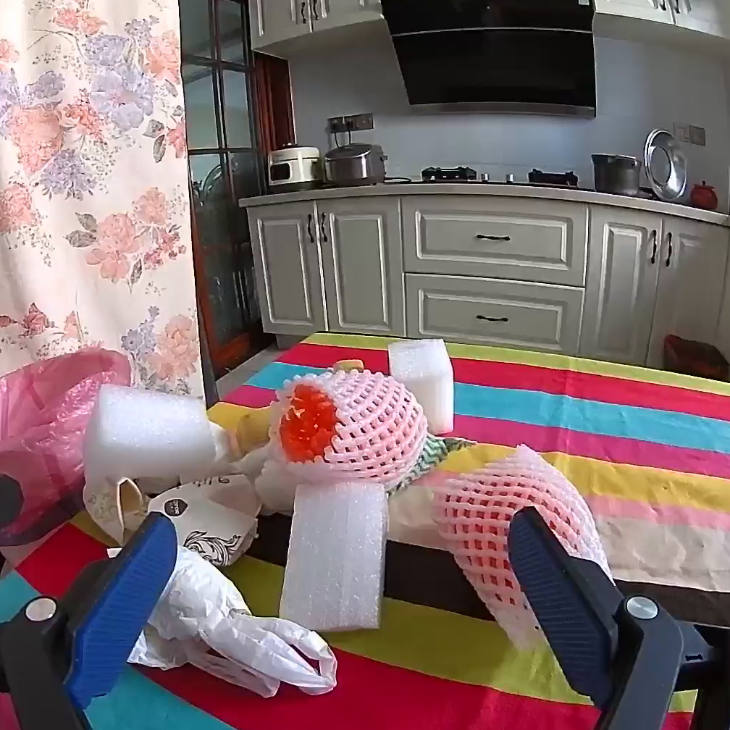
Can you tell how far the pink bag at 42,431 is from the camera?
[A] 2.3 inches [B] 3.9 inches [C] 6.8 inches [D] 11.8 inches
D

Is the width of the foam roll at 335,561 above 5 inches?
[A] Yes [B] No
B

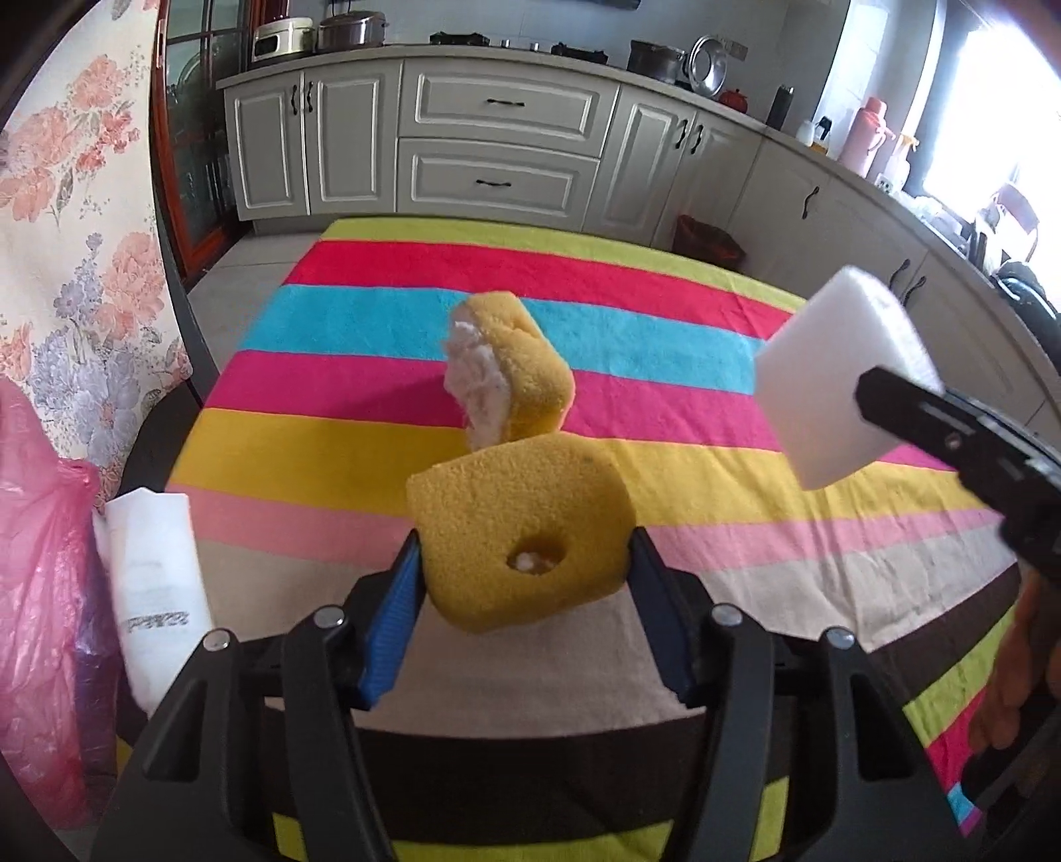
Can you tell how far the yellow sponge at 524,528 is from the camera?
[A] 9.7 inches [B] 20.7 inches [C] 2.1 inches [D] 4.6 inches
D

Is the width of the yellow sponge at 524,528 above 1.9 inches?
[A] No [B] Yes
B

